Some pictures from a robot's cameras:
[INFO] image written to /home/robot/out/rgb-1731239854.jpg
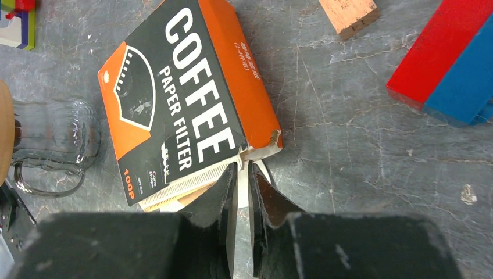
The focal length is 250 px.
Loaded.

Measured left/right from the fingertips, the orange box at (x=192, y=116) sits 0.03 m to the left.
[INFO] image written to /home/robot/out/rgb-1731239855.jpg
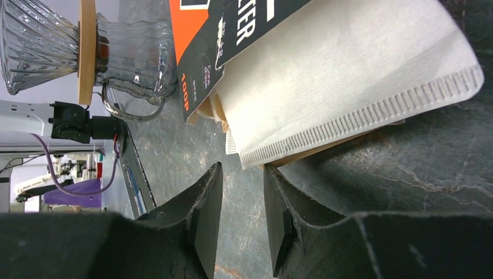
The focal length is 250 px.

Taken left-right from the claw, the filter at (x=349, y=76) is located 0.04 m to the right.
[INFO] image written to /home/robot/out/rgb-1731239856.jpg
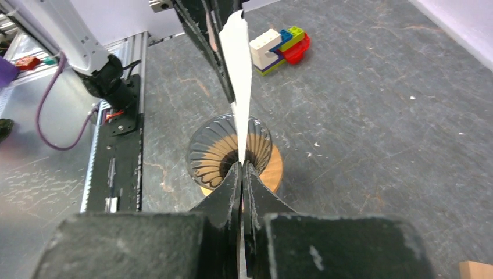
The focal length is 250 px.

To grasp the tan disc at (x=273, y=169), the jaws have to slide right.
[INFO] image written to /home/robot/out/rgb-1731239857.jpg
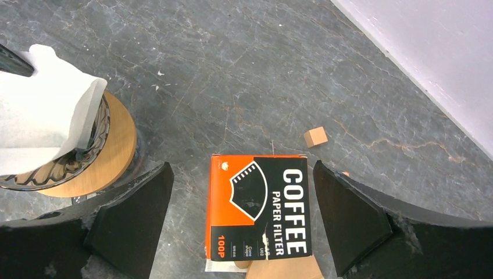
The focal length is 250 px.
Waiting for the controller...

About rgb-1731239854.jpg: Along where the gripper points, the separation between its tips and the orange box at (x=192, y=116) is 0.04 m.
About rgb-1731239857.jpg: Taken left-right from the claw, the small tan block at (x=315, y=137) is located 0.11 m to the right.
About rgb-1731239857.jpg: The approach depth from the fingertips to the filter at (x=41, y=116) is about 0.04 m.
